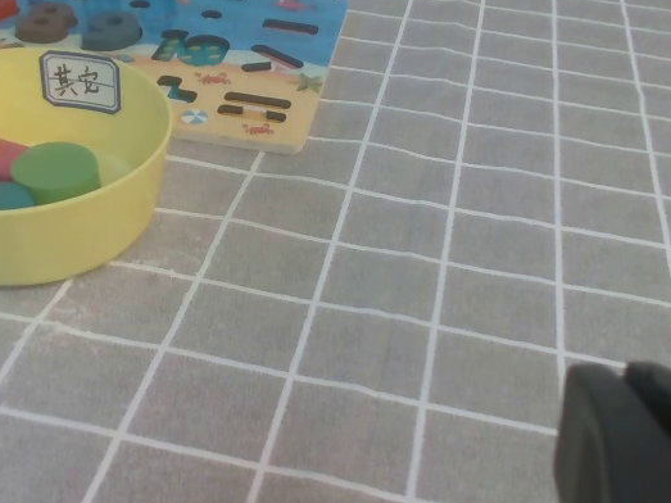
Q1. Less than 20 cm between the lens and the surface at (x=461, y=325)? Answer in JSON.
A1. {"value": false}

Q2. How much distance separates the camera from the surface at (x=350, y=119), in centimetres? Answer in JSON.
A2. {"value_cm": 40.5}

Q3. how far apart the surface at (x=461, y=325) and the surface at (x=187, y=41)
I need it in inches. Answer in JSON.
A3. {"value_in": 9.8}

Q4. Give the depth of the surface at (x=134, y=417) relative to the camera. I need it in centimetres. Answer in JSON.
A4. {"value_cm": 25.6}

